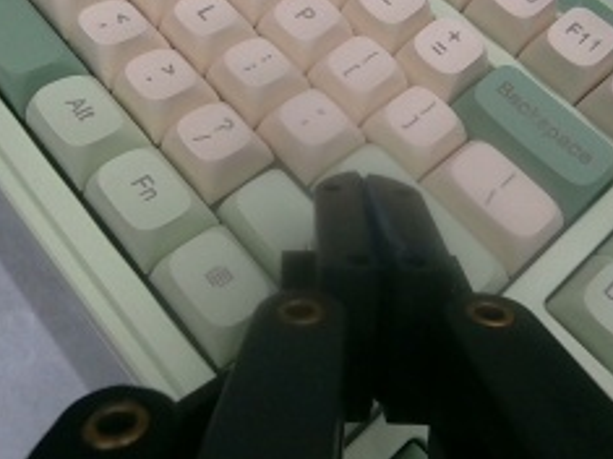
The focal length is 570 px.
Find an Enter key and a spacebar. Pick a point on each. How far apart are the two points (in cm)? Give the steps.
Enter key: at (517, 118), depth ≈ 12.4 cm
Spacebar: at (14, 45), depth ≈ 12.3 cm
Offset across the image ≈ 11.1 cm
Depth offset = 12.4 − 12.3 = 0.1 cm
Distance = √(offset across the image² + depth offset²) = √(11.1² + 0.1²) = 11.1 cm
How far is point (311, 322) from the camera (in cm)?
7.0
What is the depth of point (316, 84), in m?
0.131
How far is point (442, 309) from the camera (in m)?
0.074
